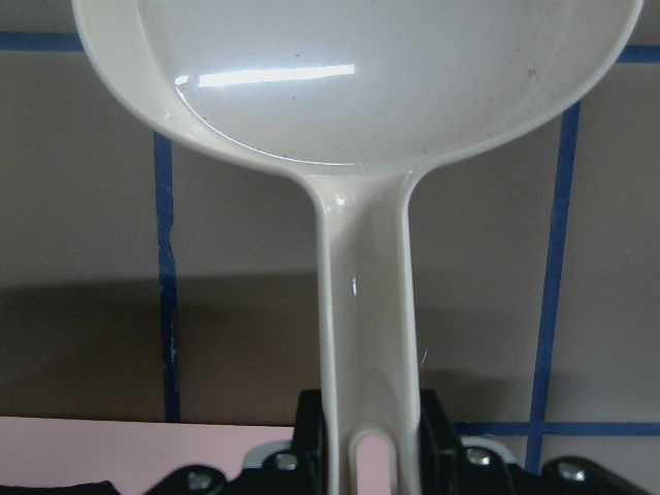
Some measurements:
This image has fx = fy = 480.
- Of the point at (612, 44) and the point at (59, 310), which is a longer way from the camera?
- The point at (59, 310) is the more distant one.
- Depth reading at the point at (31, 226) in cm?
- 29.0 centimeters from the camera.
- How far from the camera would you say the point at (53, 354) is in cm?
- About 30.6 centimeters from the camera.
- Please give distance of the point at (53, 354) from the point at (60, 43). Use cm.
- Somewhere around 18.9 centimeters.
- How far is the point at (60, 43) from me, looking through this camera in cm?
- Estimated at 27.1 centimeters.
